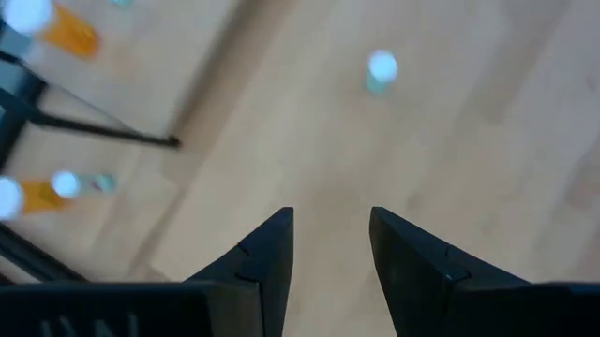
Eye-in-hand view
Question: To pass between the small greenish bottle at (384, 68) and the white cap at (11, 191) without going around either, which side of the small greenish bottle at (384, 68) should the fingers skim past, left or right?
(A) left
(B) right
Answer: (A)

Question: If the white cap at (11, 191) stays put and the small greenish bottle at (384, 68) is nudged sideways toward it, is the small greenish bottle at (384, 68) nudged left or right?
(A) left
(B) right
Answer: (A)

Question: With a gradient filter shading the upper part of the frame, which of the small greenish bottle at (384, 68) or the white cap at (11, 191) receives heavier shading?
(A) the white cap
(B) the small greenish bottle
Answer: (B)

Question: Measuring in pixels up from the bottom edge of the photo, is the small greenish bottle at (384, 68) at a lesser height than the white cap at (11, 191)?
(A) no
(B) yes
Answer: (A)

